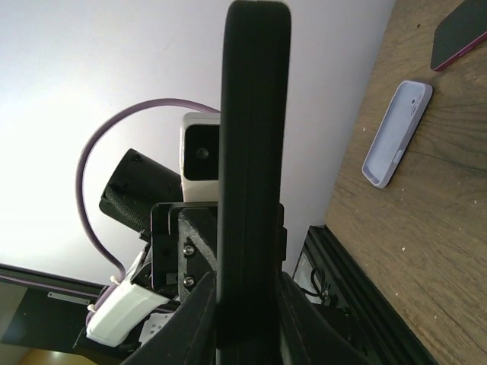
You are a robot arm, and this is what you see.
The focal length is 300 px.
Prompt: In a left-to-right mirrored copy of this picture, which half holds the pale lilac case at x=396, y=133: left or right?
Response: Left.

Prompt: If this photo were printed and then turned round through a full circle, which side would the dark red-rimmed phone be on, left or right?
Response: Right.

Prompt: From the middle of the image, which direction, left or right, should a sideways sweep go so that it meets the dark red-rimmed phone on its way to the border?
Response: Right.

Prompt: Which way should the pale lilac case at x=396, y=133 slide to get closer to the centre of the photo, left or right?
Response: Left.

